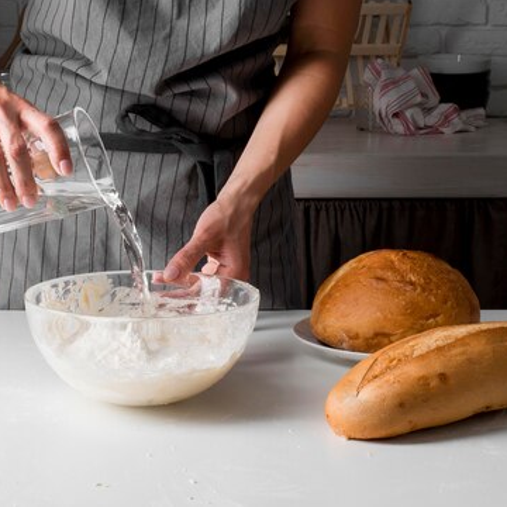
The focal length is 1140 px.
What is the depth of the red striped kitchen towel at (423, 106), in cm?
239.5
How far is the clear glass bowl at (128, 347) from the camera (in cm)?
86.2
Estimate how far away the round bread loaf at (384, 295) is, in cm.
97.9
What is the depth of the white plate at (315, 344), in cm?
100.0
